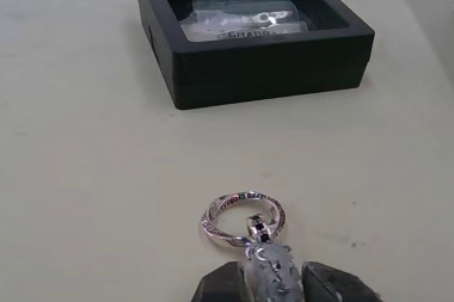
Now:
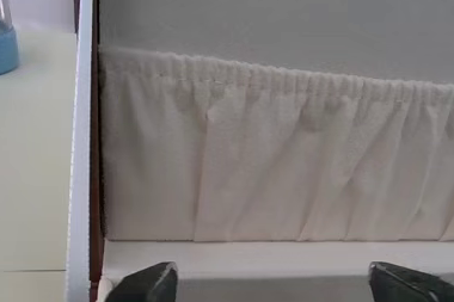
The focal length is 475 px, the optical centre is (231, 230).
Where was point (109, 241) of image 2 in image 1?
out of view
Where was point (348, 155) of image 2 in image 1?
out of view
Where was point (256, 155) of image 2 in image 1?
out of view
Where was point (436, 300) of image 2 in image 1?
on the gripper
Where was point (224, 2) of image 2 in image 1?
out of view
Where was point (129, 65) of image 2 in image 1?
out of view
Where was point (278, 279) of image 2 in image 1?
out of view
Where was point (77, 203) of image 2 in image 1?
out of view
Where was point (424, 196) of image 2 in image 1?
out of view
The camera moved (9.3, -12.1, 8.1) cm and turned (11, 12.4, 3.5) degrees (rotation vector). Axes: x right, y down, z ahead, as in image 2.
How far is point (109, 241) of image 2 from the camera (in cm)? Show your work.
Same point in image 1: out of view, so can't triangulate
Depth ≈ 15.6 cm
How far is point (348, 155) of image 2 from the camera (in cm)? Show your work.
Same point in image 1: out of view, so can't triangulate
Depth ≈ 16.2 cm
